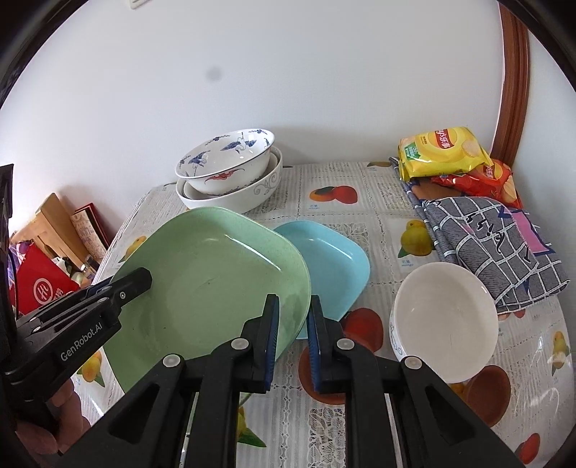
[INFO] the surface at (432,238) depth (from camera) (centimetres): 27.9
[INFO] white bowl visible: Y.
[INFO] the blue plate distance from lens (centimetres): 27.5
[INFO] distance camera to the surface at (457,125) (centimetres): 36.3
